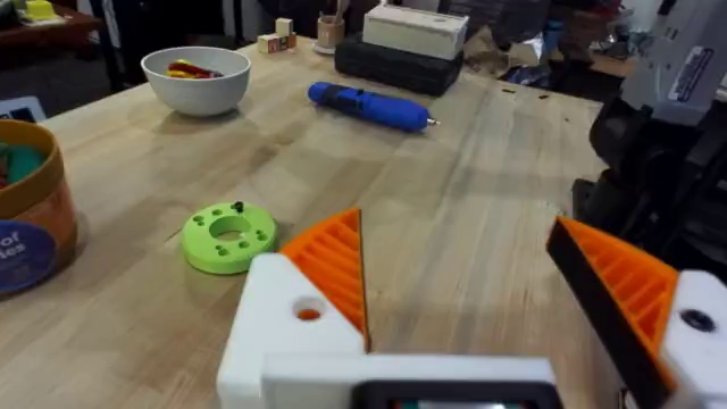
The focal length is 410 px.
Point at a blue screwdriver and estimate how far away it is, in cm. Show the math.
Pixel: (369, 108)
Endpoints: (308, 89), (435, 123)
Size in pixels = sqrt((435 - 308)^2 + (123 - 89)^2) = 131 px
True size ≈ 21.7 cm
Depth = focal length * true size / size in pixels = 410 * 21.7 / 131 = 67.9 cm
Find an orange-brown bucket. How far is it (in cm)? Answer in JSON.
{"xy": [23, 216], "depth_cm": 30.6}
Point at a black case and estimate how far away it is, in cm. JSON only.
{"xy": [397, 63], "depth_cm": 78.1}
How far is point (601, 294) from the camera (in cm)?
16.4
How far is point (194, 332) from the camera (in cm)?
32.4
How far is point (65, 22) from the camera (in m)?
1.30
